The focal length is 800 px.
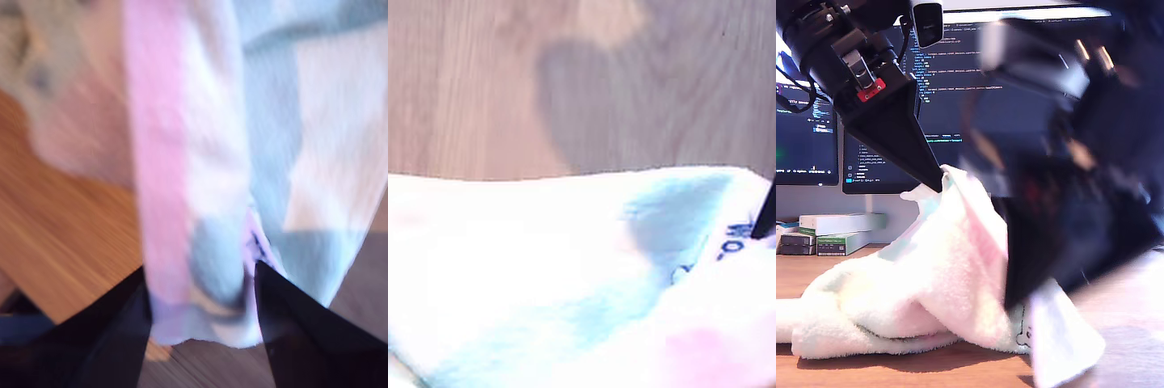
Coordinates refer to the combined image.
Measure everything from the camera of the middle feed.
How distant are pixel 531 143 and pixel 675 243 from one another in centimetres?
5.9

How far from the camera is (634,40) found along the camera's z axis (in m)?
0.292

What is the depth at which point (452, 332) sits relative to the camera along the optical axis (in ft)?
0.755

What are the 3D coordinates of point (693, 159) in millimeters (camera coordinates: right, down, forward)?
(37, -11, 276)

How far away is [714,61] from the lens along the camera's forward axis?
0.959ft

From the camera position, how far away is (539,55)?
285 millimetres

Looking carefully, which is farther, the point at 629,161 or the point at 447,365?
the point at 629,161

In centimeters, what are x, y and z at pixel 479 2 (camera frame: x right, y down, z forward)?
(-3.6, -6.7, 29.1)

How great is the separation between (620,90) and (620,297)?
0.078 metres

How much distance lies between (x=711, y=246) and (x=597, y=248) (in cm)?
3.4

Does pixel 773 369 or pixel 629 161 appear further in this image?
pixel 629 161

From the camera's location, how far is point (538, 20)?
291 mm

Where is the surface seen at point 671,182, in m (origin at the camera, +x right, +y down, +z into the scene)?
(0.028, -0.003, 0.260)

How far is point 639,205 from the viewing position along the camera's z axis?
25.8cm

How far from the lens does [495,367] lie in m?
0.228

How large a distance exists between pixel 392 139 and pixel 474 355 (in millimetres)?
82

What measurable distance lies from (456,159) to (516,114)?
0.086ft

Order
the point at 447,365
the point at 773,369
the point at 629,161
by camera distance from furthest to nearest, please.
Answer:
the point at 629,161 → the point at 447,365 → the point at 773,369

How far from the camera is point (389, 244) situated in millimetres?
238

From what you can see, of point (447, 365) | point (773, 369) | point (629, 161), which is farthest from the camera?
point (629, 161)

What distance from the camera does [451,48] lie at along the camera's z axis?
0.927 ft
